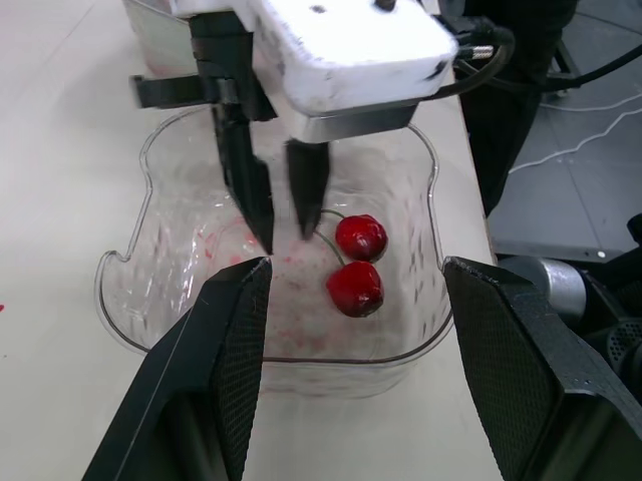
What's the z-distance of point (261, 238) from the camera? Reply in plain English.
Seen from the camera, point (261, 238) lies at a depth of 9.0 inches.
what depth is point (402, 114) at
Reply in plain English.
The depth of point (402, 114) is 4.2 inches.
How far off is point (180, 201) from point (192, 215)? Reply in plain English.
The straight-line distance between point (192, 215) and point (180, 201) is 0.6 inches.
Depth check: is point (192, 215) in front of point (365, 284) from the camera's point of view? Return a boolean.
false
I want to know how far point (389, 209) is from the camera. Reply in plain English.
Relative to the camera, point (389, 209) sits at a depth of 10.8 inches.
